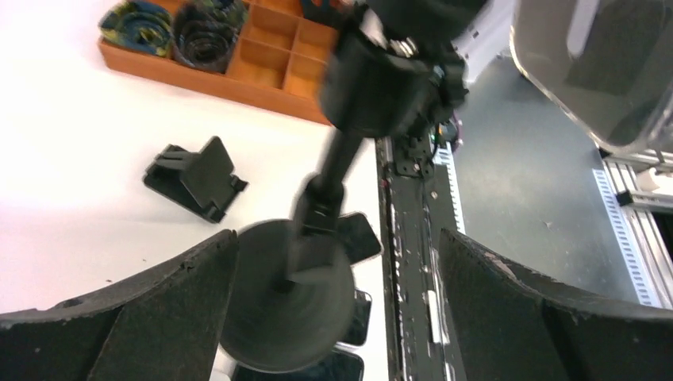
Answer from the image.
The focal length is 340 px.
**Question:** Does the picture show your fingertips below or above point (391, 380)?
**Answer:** Above

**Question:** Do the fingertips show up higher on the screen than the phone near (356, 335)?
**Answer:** Yes

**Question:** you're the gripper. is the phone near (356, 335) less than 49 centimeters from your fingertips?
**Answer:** Yes

